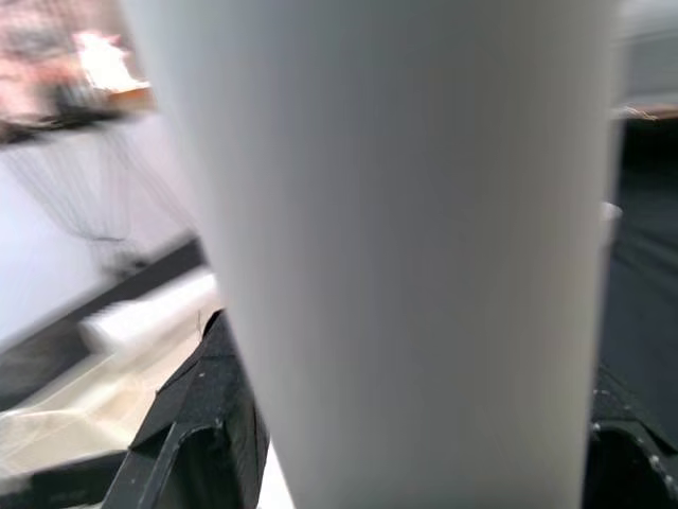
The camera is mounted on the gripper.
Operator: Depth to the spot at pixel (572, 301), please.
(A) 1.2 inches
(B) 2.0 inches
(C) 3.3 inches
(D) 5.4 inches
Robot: B
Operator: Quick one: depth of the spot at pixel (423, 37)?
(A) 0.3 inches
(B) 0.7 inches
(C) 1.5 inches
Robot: C
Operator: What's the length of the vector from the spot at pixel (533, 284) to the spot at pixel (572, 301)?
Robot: 0.3 inches
